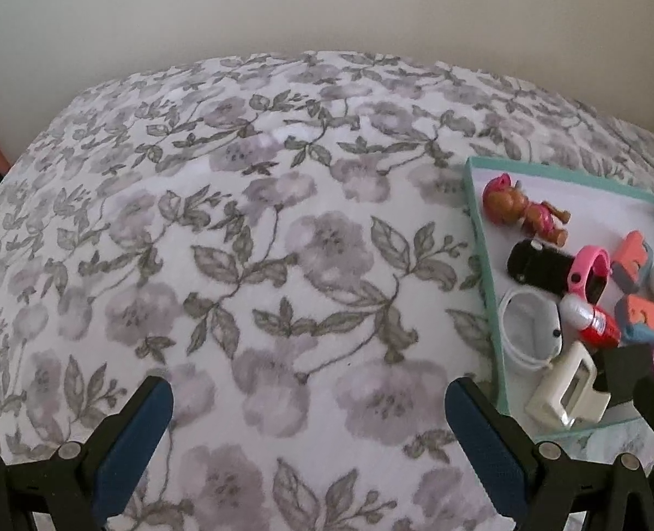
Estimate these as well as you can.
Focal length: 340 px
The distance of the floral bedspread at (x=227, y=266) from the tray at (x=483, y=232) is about twenty centimetres.
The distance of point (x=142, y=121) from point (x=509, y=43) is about fifty-nine centimetres.
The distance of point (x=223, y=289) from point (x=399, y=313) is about thirteen centimetres.
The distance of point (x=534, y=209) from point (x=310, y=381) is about twenty centimetres.
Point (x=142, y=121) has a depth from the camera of forty-one centimetres.
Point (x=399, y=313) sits twenty-three centimetres from the camera.
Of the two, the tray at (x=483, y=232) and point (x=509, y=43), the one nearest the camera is the tray at (x=483, y=232).
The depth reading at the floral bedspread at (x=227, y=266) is twenty-six centimetres.
